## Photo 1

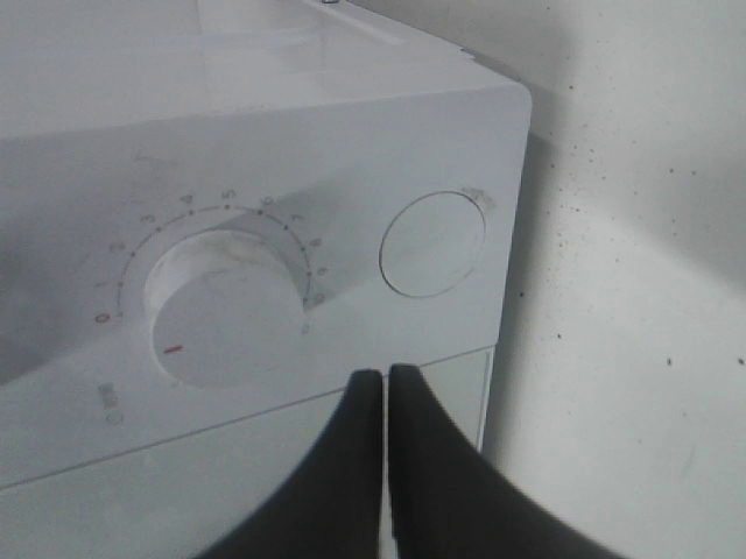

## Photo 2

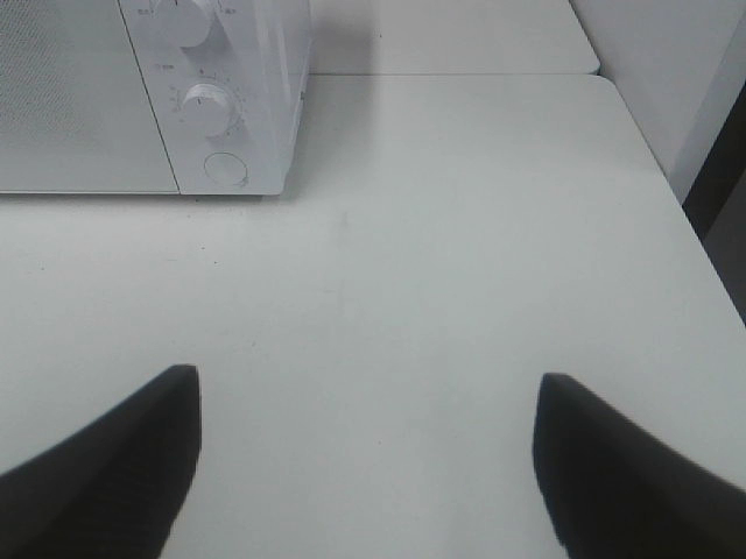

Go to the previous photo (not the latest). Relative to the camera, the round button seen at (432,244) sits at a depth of 163 mm.
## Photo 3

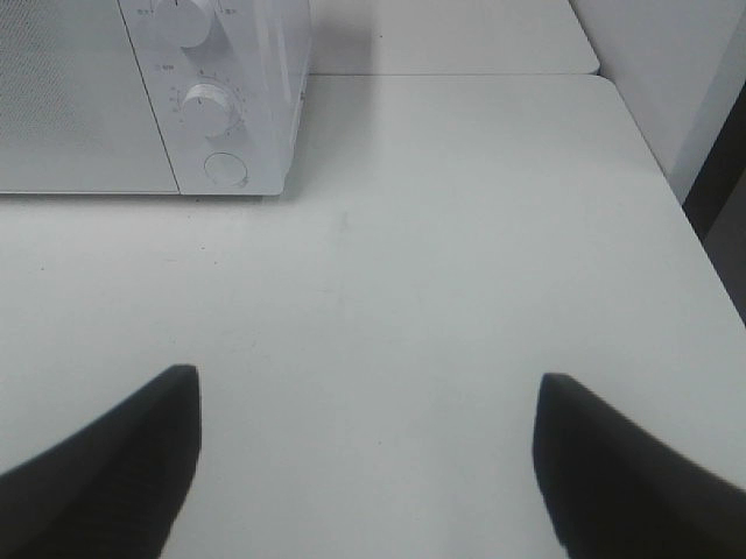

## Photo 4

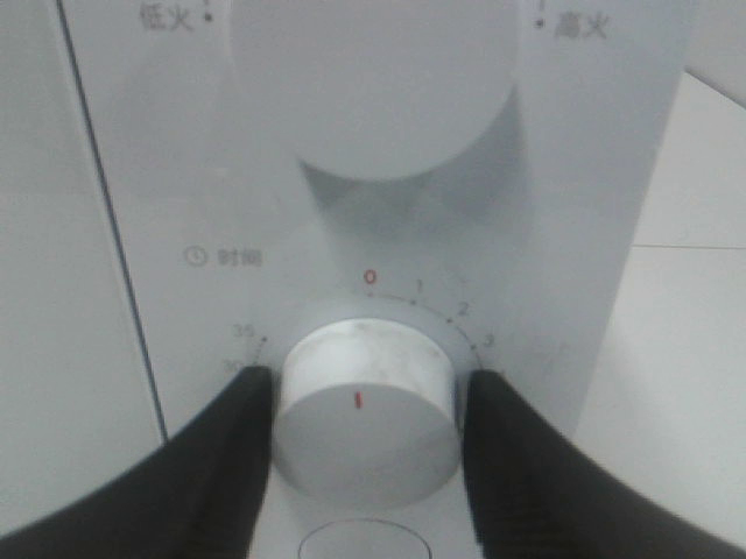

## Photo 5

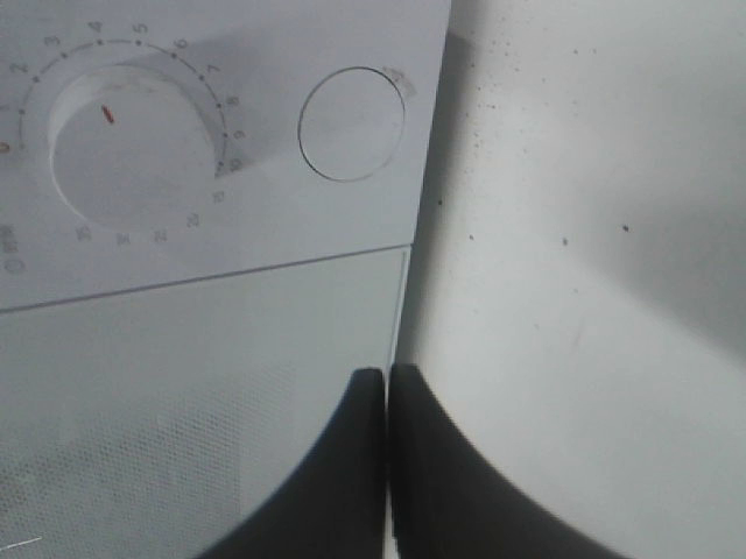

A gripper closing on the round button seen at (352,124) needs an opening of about 32 mm.
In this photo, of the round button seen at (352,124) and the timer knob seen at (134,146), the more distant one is the round button.
